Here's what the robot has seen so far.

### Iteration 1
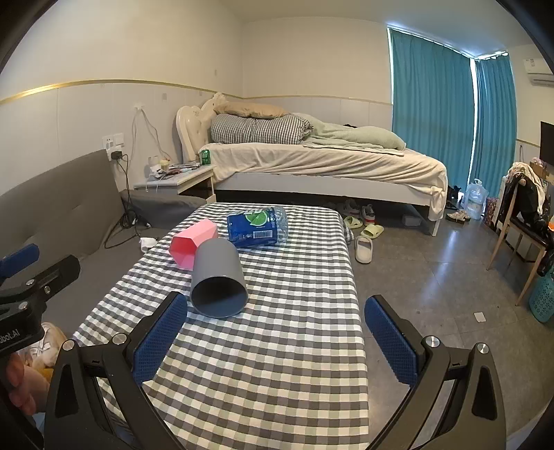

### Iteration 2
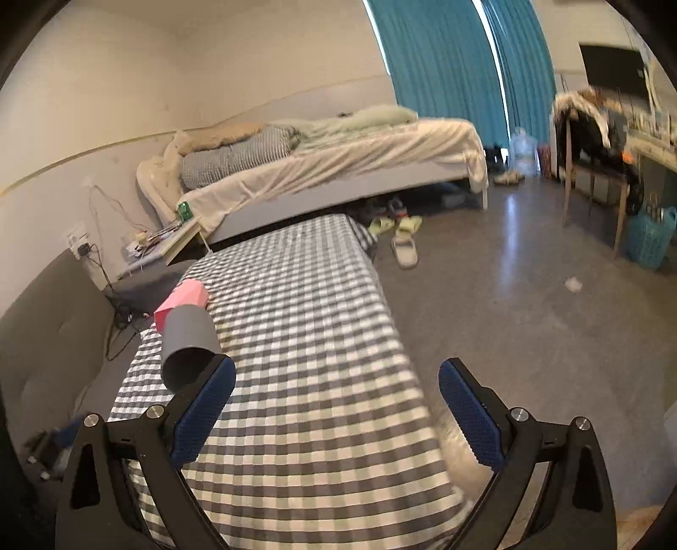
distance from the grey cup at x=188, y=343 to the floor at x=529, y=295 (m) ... 1.14
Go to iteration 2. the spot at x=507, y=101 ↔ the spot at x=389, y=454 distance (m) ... 3.94
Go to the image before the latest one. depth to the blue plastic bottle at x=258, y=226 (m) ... 0.38
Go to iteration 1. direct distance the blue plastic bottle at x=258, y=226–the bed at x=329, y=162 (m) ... 1.21
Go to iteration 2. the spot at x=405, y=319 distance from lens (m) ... 0.98
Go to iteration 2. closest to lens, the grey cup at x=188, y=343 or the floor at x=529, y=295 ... grey cup
